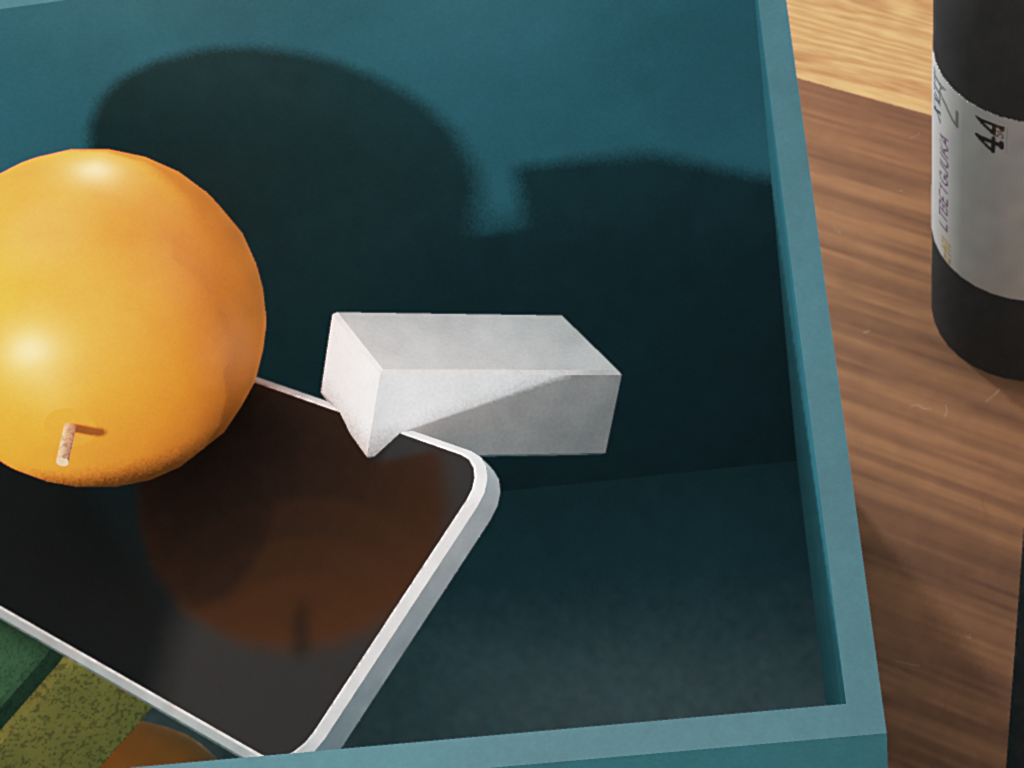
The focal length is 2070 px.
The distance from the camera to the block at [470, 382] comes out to 434 millimeters.
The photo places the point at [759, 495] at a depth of 611 millimeters.
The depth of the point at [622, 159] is 505 millimeters.
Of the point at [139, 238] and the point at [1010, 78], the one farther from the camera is the point at [1010, 78].
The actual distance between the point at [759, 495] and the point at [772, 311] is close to 76 millimeters.
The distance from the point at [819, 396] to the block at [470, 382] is 93 millimeters.
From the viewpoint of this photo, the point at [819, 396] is 366 millimeters away.
